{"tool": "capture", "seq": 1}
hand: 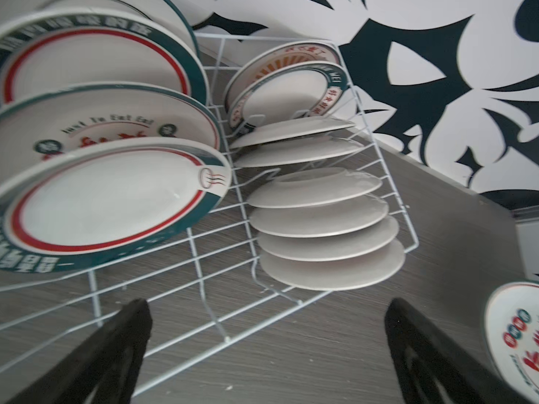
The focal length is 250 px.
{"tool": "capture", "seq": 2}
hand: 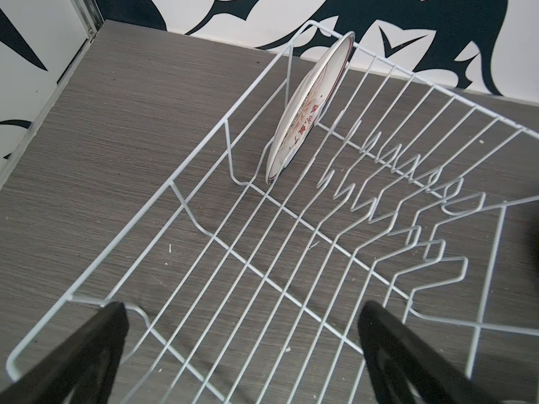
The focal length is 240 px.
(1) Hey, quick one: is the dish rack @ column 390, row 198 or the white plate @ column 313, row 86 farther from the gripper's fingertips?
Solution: The dish rack.
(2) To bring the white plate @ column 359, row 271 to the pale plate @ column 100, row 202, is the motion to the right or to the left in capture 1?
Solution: Left.
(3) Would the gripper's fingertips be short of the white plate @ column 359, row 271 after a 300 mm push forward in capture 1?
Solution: Nope.
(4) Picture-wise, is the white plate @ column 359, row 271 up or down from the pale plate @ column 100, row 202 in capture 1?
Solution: Down.
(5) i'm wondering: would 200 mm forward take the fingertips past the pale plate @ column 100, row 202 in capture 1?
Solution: Yep.
